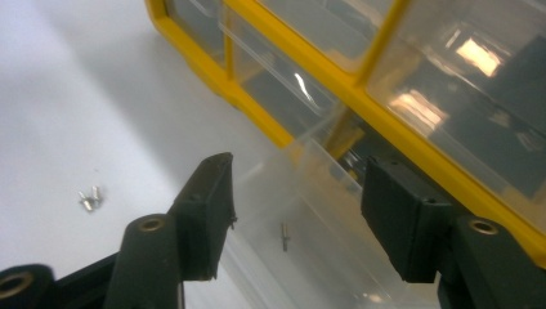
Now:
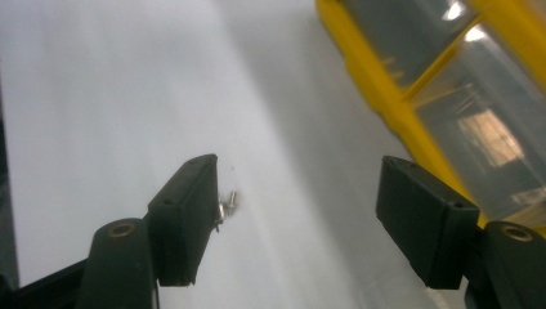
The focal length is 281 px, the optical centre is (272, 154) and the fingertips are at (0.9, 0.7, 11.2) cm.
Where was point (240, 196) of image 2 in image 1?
[105, 189]
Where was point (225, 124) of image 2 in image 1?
[85, 136]
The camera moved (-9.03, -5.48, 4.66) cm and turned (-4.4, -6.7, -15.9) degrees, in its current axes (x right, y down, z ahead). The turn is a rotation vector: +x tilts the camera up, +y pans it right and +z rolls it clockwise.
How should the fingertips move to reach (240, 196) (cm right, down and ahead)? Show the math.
In image 1: (105, 189)
Lens distortion: small
With the camera's turn undone = (105, 189) rotated by (4.4, 6.7, 15.9) degrees = (146, 126)
Shift in x = 146 - 240 = -94 px
Pixels from centre = 146 - 272 = -126 px
Depth = (focal length · move right - pixels from centre · move ahead) / shift = (281 · (-9.03) - (-126) · 4.66) / (-94) = (-2537.43 - (-587.16)) / (-94) = -1950.27 / (-94) = 20.7 cm
Right of the camera = (x - centre x) · depth / focal length = (240 - 272) · 20.7 / 281 = -2.4 cm
Down from the camera = (y - centre y) · depth / focal length = (196 - 154) · 20.7 / 281 = 3.1 cm
From the fingertips = (right, down, depth) - fingertips = (-2.4, 3.1, 20.7) - (0.9, 0.7, 11.2) = (-3.3, 2.4, 9.5) cm
Between the fingers? no
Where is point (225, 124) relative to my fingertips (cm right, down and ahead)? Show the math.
In image 1: (85, 136)
Lens distortion: small
With the camera's turn undone = (85, 136) rotated by (4.4, 6.7, 15.9) degrees = (141, 73)
Shift in x = 141 - 225 = -84 px
Pixels from centre = 141 - 272 = -131 px
Depth = (focal length · move right - pixels from centre · move ahead) / shift = (281 · (-9.03) - (-131) · 4.66) / (-84) = (-2537.43 - (-610.46)) / (-84) = -1926.97 / (-84) = 22.9 cm
Right of the camera = (x - centre x) · depth / focal length = (225 - 272) · 22.9 / 281 = -3.8 cm
Down from the camera = (y - centre y) · depth / focal length = (124 - 154) · 22.9 / 281 = -2.4 cm
From the fingertips = (right, down, depth) - fingertips = (-3.8, -2.4, 22.9) - (0.9, 0.7, 11.2) = (-4.7, -3.1, 11.7) cm
Between the fingers? no
